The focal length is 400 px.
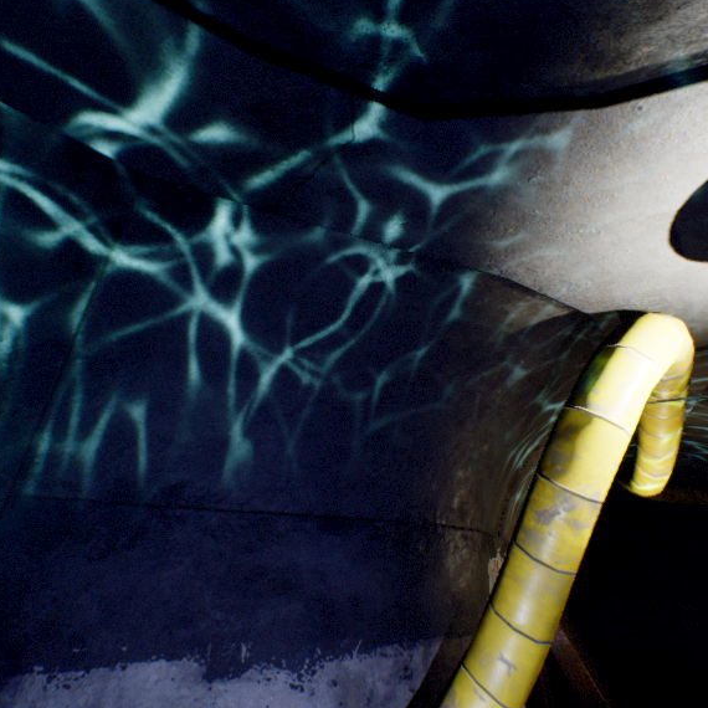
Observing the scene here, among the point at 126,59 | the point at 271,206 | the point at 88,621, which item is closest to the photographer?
the point at 126,59

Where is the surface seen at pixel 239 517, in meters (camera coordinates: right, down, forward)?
(-0.91, 1.28, 3.17)

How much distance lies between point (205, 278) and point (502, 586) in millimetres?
2937

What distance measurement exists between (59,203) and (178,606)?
2766 millimetres

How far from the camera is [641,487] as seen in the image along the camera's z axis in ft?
19.0

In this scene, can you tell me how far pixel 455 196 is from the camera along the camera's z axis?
89.4 inches

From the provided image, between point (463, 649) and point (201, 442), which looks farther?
point (463, 649)

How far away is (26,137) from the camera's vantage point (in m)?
2.03

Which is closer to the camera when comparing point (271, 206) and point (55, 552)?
point (271, 206)

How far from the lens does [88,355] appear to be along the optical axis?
2775mm

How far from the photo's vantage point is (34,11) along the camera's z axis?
1.51 meters

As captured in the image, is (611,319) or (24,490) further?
(611,319)

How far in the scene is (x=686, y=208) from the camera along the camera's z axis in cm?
232

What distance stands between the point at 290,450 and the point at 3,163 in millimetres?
2598

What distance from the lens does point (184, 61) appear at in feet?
5.44

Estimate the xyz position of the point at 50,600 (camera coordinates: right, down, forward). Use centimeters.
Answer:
(-195, 158, 258)

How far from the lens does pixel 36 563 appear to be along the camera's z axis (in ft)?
8.57

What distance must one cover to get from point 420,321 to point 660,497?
32.6ft

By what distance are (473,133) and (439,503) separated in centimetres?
320

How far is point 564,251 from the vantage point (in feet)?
8.72

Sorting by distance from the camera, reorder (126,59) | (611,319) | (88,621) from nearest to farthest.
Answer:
1. (126,59)
2. (88,621)
3. (611,319)

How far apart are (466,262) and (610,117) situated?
44.2 inches

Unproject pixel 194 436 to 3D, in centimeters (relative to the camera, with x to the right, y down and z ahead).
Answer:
(-124, 64, 310)
